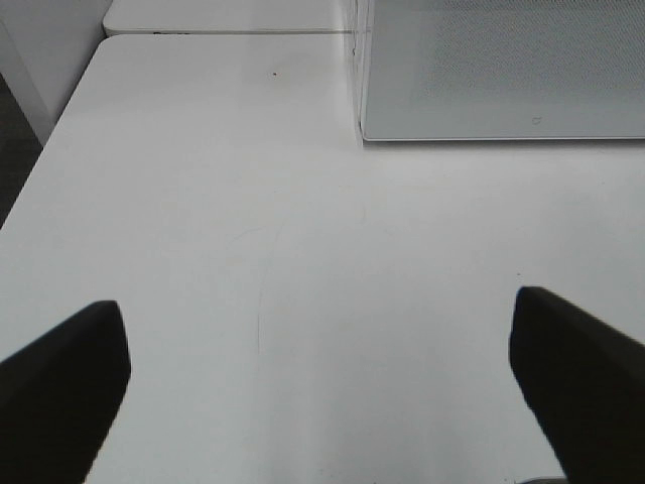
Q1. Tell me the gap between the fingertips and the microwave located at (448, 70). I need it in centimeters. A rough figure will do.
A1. Looks like 40 centimeters.

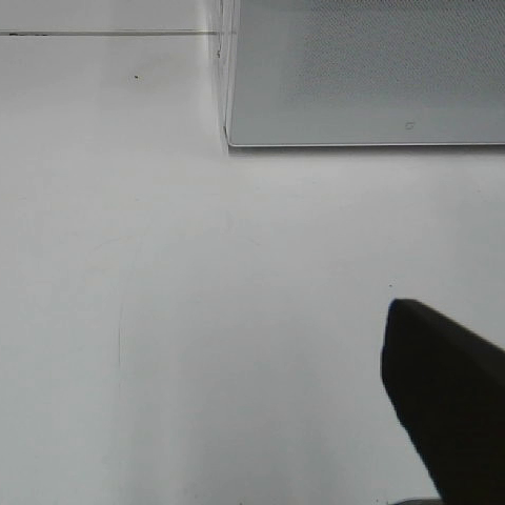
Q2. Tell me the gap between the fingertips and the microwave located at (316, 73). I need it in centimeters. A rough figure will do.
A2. Looks like 40 centimeters.

